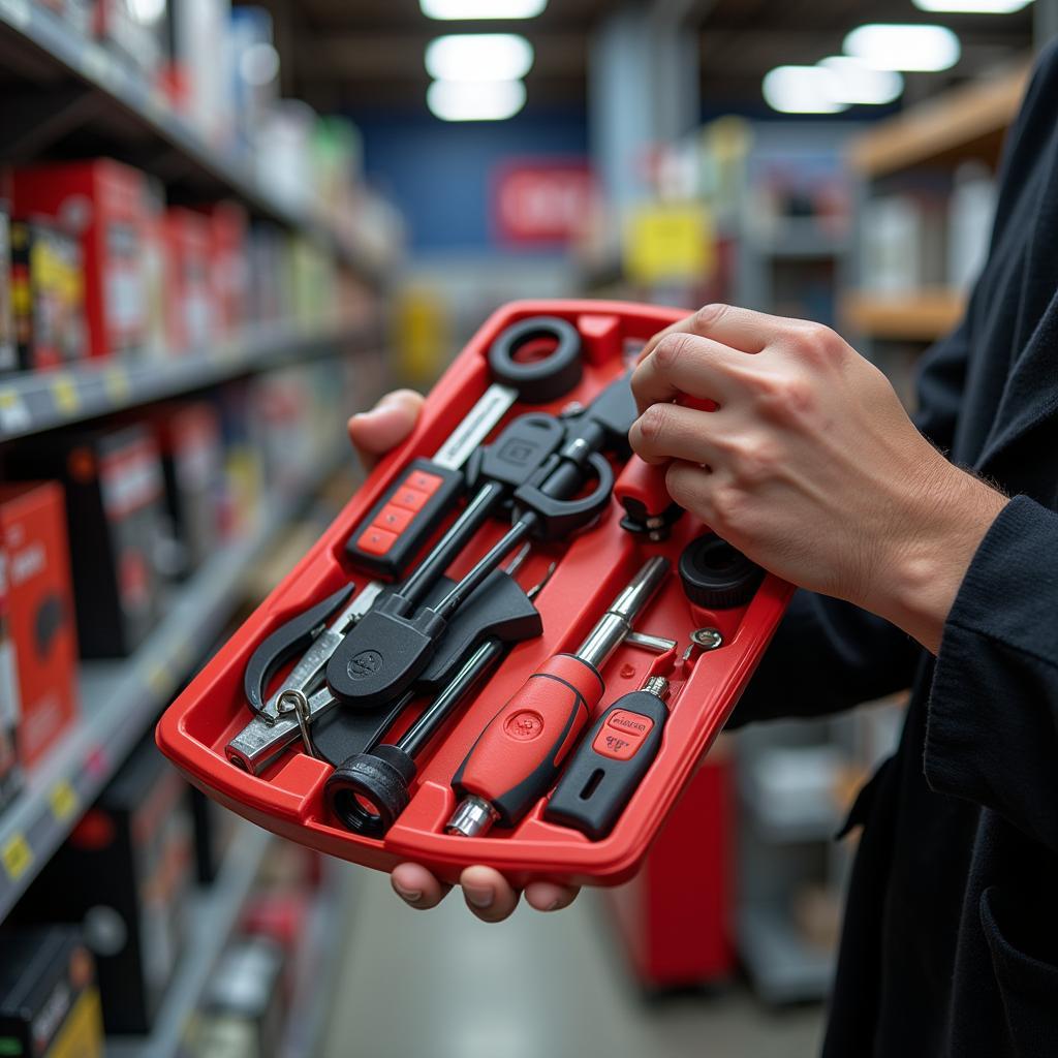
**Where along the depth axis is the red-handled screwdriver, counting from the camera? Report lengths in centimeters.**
55.1

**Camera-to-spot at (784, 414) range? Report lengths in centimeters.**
50.8

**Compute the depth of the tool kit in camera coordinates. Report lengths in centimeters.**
59.3

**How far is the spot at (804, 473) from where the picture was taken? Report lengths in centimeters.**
51.1

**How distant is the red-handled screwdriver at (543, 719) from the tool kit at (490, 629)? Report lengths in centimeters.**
5.4

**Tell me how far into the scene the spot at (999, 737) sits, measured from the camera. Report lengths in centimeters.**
50.2

